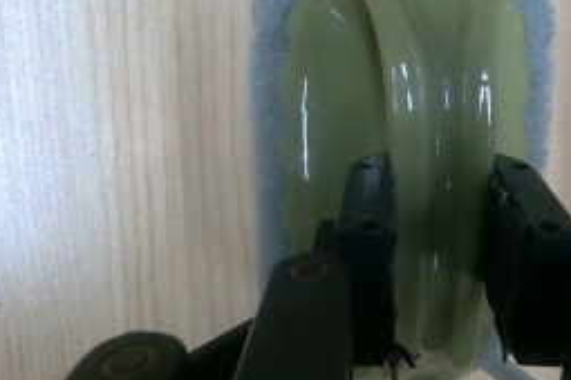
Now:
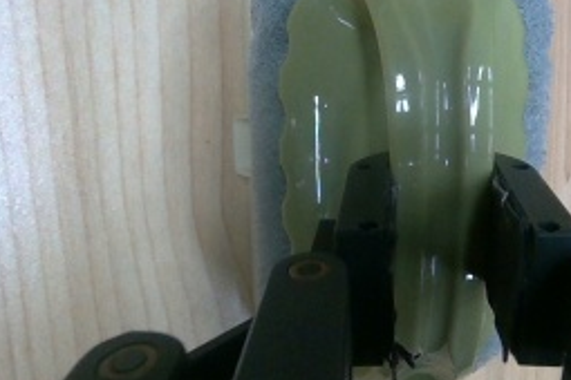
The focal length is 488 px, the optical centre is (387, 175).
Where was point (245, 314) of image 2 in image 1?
hidden
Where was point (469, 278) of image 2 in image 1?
moved
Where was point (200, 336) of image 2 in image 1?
hidden
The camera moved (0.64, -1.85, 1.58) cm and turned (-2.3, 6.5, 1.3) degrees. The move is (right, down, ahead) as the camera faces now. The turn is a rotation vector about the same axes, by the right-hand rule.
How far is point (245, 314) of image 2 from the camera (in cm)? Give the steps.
In image 1: hidden, so can't triangulate
Estimated depth: about 16.7 cm
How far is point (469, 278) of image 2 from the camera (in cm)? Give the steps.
In image 1: it moved, so can't triangulate
Estimated depth: about 9.5 cm
